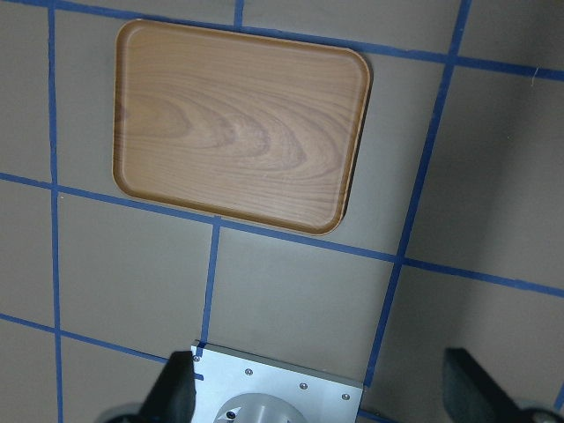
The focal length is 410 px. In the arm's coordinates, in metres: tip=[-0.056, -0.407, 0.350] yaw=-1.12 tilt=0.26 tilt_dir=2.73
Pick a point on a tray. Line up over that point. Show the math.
Tray: pixel (238, 125)
Where the gripper would land: (350, 183)
Offset right in the picture ≈ -0.137 m
Offset up in the picture ≈ 0.068 m
Picture right, in the arm's axes = (cos(yaw), sin(yaw)) = (cos(-1.12), sin(-1.12)) = (0.436, -0.900)
Picture up, in the arm's axes = (-sin(yaw), cos(yaw)) = (0.900, 0.436)
Move = offset right × picture right + offset up × picture up = -0.137 × (0.436, -0.900) + 0.068 × (0.900, 0.436) = (0.001, 0.153) m
Target = tip + move = (-0.056, -0.407) + (0.001, 0.153) = (-0.055, -0.254) m
Distance to move = √(0.001² + 0.153²) = 0.153 m
Lined up already (within 0.02 m)? 0.153 ≥ 0.02, so no
